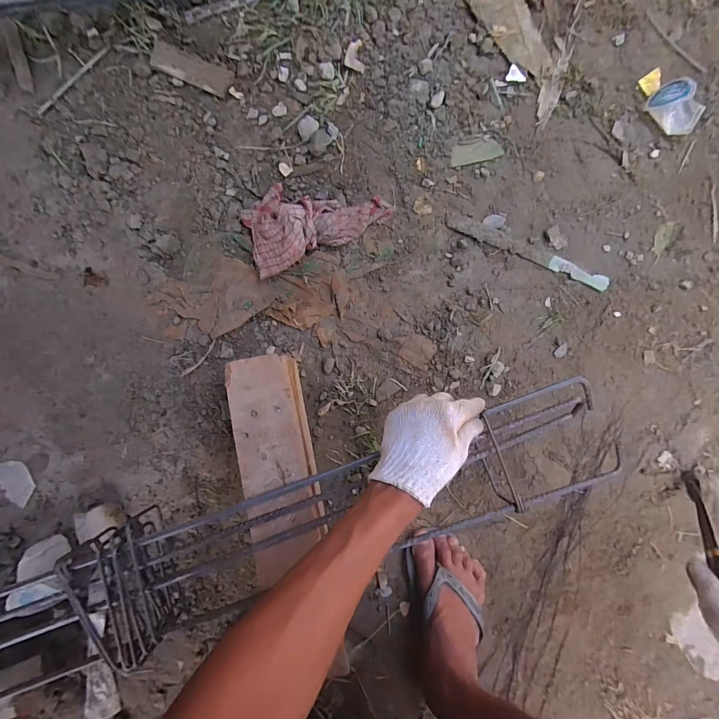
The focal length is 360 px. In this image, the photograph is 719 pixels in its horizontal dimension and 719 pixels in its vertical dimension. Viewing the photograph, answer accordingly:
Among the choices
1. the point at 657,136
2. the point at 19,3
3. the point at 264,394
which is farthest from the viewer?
the point at 657,136

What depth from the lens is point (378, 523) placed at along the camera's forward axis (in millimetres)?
346

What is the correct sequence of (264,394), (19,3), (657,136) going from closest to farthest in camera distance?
(264,394) < (19,3) < (657,136)

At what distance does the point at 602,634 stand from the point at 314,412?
587 mm

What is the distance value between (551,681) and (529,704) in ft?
0.160

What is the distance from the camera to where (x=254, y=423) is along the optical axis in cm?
44.7

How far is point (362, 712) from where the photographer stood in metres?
0.552

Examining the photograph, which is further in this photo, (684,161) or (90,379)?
(684,161)

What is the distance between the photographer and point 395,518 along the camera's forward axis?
35.0 centimetres

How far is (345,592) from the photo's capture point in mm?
310

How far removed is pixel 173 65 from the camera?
0.621 meters

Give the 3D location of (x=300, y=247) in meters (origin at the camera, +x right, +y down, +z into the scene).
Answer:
(-0.095, -0.181, 0.578)

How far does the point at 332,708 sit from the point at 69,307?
0.767 meters

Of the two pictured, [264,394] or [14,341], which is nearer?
[264,394]

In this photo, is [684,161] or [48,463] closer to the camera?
[48,463]

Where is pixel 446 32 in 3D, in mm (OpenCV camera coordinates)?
(155, -585, 643)

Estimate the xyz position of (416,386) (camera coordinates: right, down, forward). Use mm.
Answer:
(98, 47, 619)

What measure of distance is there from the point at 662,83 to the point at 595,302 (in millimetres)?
429

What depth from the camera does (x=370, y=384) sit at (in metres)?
0.614

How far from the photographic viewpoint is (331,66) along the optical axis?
0.645m

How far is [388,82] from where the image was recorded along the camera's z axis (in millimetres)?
641

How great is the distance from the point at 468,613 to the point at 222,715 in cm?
40.0

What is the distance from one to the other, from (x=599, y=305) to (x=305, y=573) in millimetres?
642
